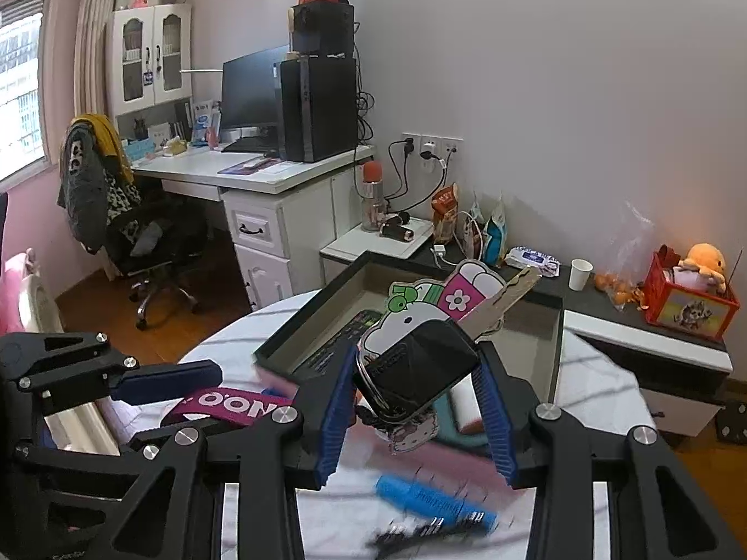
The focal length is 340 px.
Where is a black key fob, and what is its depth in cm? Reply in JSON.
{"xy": [399, 384], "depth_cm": 10.7}
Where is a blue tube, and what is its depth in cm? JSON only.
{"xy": [414, 498], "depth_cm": 22.5}
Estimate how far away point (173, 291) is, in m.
1.61
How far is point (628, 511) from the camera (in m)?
0.05
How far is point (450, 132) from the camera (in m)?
1.15
